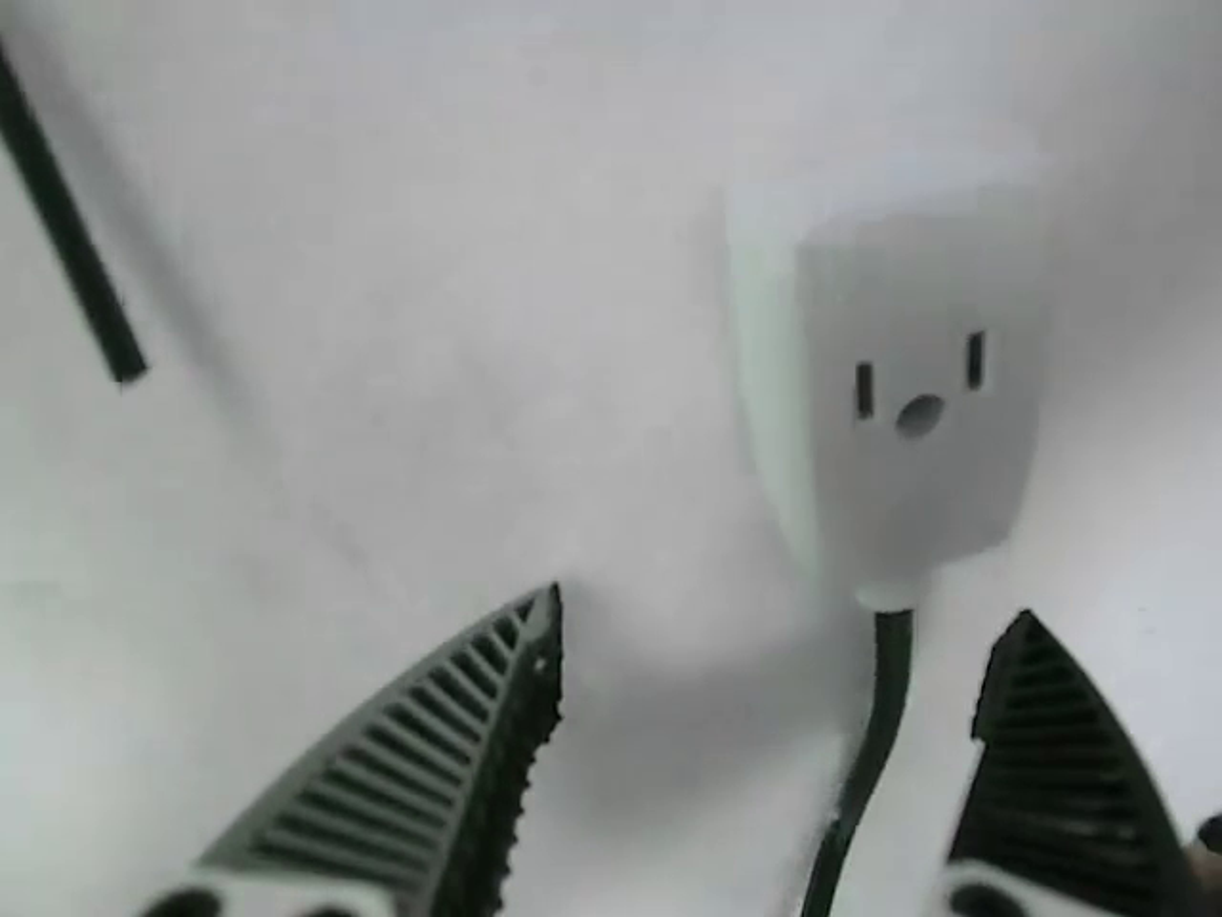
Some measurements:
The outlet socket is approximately 1.6 inches in width.
